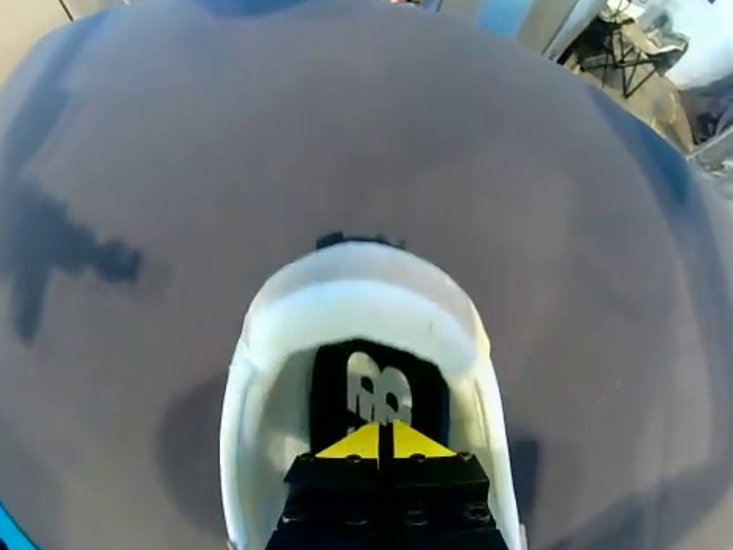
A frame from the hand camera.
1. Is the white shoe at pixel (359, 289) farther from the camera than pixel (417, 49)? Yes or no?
no
